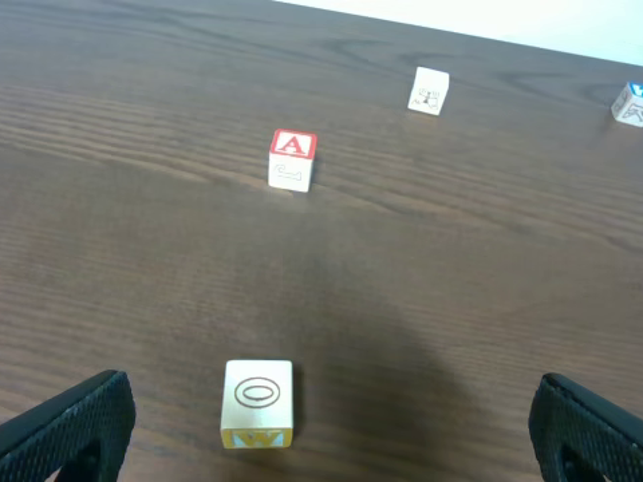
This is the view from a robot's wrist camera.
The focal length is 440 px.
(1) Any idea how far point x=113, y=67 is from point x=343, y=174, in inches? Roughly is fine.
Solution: 9 inches
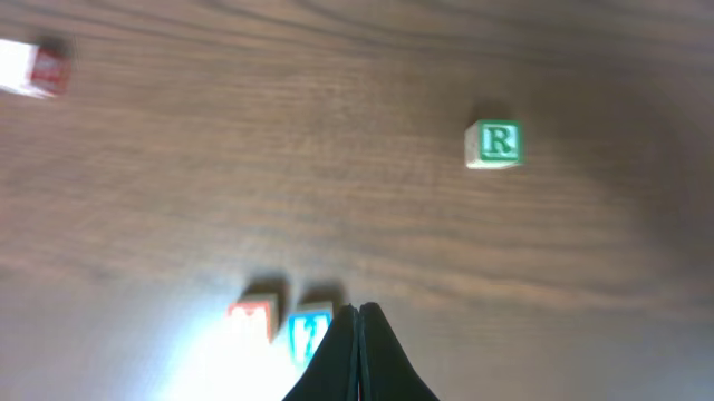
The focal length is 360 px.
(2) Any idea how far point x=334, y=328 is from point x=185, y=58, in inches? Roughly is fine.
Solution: 11 inches
